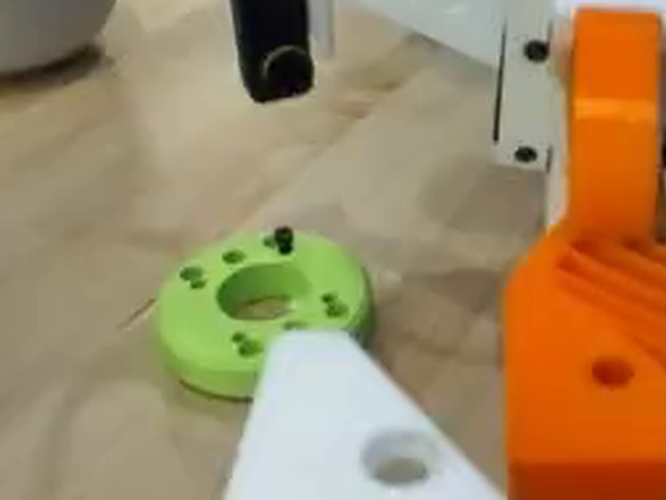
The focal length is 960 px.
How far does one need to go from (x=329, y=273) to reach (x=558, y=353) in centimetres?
24.4

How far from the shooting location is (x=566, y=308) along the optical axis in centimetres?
19.3

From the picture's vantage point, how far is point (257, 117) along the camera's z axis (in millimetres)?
576

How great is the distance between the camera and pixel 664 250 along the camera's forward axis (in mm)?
203

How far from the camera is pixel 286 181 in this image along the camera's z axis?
52.2 centimetres

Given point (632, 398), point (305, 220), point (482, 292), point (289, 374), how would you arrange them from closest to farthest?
point (289, 374), point (632, 398), point (482, 292), point (305, 220)

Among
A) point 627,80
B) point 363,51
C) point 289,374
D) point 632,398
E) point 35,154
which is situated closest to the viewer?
point 289,374

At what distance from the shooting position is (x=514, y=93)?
306mm

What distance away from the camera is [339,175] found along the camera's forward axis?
1.706 feet

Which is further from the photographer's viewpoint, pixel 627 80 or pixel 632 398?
pixel 627 80

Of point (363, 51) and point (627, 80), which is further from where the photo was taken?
point (363, 51)

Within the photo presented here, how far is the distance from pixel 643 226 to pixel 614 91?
0.099 feet

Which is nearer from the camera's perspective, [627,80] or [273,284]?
[627,80]

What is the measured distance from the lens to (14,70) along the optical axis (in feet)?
2.04

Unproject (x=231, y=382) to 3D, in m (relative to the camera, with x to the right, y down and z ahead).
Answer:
(-0.038, 0.051, 0.389)

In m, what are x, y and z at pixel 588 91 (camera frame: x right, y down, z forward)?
(0.056, -0.035, 0.204)

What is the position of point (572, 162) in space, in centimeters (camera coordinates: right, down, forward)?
(5.2, -1.9, 20.6)

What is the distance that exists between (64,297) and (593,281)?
312 millimetres

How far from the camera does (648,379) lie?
6.87 inches

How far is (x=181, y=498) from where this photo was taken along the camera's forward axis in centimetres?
36.4

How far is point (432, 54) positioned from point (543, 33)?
0.34m

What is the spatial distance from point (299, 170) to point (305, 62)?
5.60 inches

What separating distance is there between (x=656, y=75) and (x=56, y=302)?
325 mm
